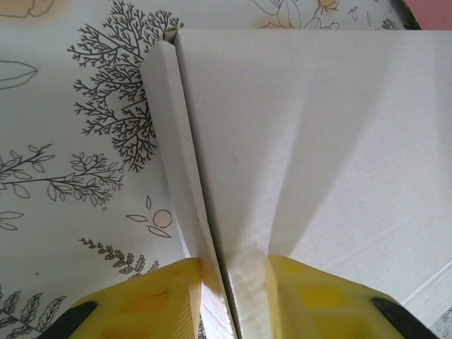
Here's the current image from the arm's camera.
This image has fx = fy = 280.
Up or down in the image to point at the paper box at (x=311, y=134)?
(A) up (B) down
(A) up
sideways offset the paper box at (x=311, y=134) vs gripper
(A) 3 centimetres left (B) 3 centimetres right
(B) 3 centimetres right
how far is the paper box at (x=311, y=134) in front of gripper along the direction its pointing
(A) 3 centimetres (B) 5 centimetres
(A) 3 centimetres
